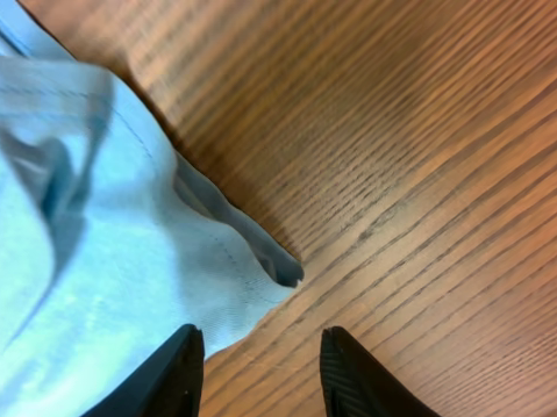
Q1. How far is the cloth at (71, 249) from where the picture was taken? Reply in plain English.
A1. Somewhere near 0.16m.

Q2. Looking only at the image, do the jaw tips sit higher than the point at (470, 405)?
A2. Yes.

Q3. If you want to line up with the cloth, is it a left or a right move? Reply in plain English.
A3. Should be left.

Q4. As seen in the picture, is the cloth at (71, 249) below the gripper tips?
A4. No.

